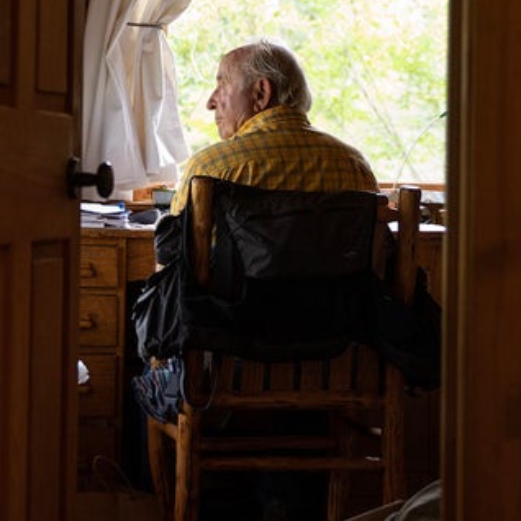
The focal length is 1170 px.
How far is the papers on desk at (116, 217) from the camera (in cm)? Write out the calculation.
Endpoints: (80, 213), (163, 215)
Real size ≈ 26.3 cm
Size in pixels = √((163 - 80)² + (215 - 213)²) = 83 px
Distance = focal length × real size / size in pixels = 1170 × 26.3 / 83 = 370.7 cm
